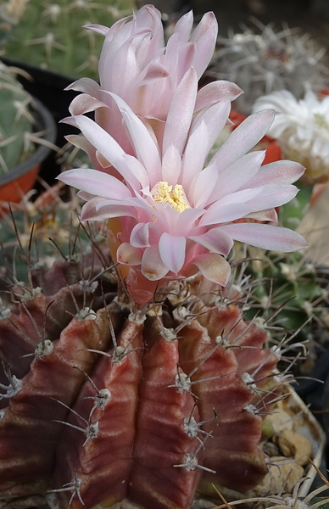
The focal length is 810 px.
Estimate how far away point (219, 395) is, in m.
0.182
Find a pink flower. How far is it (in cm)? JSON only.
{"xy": [186, 188], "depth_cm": 16.4}
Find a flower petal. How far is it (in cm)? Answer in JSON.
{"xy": [141, 141], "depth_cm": 15.7}
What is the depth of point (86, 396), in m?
0.173
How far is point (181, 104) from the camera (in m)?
0.161
